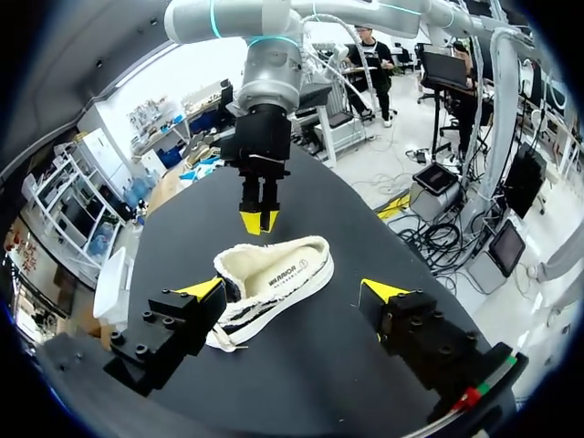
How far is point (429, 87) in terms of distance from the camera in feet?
6.91

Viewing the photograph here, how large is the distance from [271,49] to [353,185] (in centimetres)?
142.6

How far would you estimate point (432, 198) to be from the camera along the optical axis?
814 millimetres

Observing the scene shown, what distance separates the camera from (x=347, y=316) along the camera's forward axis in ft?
0.79

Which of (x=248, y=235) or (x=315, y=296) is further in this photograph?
(x=248, y=235)

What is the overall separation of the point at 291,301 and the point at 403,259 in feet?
0.62

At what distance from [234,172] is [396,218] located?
97.5cm

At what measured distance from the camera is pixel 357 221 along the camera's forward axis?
34.7 cm

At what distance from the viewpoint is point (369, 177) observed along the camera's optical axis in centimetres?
154.4

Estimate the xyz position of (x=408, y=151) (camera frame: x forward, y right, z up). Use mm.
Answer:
(1624, 1153, 643)

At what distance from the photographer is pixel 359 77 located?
177.8cm

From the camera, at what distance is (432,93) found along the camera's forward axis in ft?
7.66

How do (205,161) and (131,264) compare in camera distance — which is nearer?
(131,264)

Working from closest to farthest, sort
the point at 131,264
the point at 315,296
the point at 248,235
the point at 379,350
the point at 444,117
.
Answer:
1. the point at 379,350
2. the point at 315,296
3. the point at 248,235
4. the point at 131,264
5. the point at 444,117

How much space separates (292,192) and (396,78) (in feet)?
18.13

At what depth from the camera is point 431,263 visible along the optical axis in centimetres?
80.5

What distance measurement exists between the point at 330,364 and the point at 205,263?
1.060 feet

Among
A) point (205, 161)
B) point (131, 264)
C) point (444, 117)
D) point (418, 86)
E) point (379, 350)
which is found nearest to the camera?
point (379, 350)

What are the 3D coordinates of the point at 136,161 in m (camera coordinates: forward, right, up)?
(2.744, -3.094, 1.056)

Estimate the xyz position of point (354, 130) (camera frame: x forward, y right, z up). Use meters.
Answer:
(1.720, 0.600, 0.831)

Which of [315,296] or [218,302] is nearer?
[218,302]

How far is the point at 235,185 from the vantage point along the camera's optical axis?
557 millimetres

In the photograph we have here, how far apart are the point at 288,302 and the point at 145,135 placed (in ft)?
16.12
